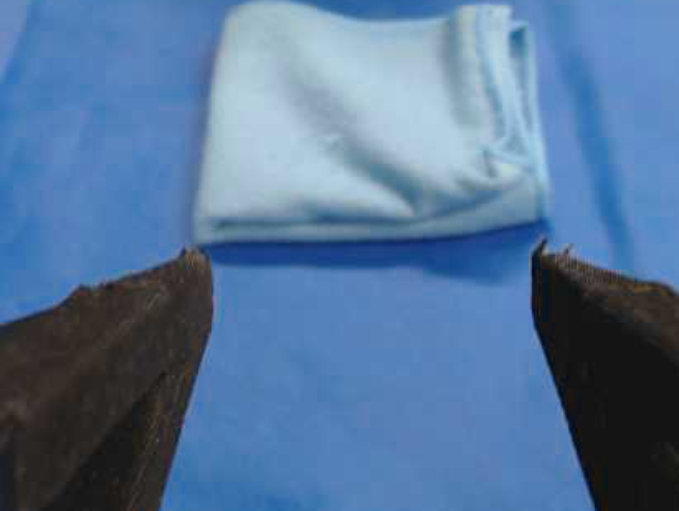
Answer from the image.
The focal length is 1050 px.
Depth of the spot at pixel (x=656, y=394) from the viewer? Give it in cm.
approximately 10.9 centimeters
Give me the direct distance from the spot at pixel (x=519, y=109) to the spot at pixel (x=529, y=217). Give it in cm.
approximately 5.4 centimeters
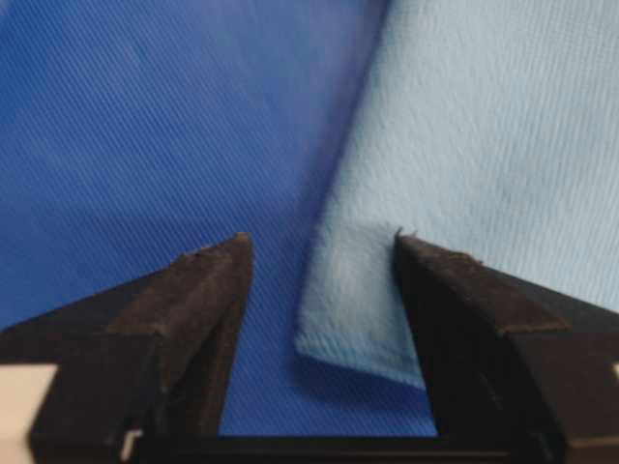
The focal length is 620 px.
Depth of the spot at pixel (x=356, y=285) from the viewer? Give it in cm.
approximately 16.1 centimeters
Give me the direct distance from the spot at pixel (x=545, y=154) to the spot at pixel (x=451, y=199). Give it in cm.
approximately 2.7 centimeters
